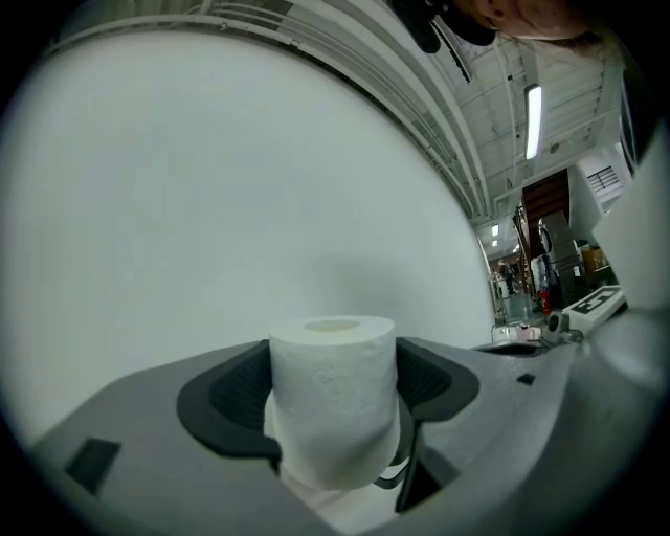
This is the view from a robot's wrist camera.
A straight line from the point at (389,371) to the roll at (332,397) would be 1.2 in long.
Between the point at (428,364) and the point at (211,169), the one lying at greater depth is the point at (211,169).
The camera is separated from the roll at (332,397) by 2.3 in.
From where the picture was taken, the point at (389,371) is about 2.6 in away.
The point at (229,195) sits 6.3 in from the camera.
From the viewpoint of this photo, the point at (458,182) is 64.3 in away.
From the lens, the point at (440,148) is about 50.7 in away.
In camera coordinates, the point at (207,257) has a depth of 5.2 in.
